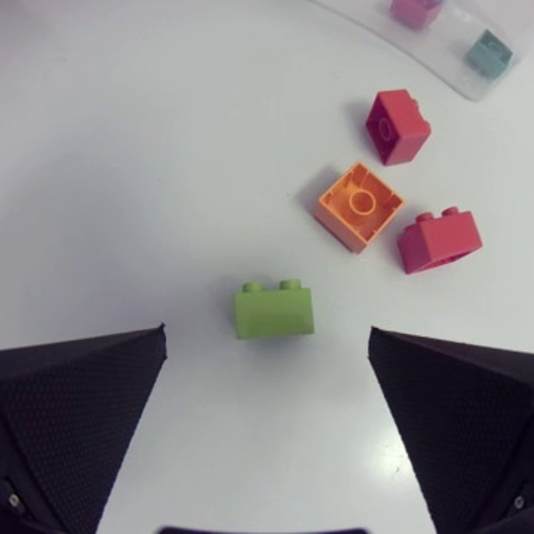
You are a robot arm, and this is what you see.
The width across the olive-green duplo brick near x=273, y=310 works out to 19 millimeters.
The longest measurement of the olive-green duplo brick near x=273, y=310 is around 31 millimeters.
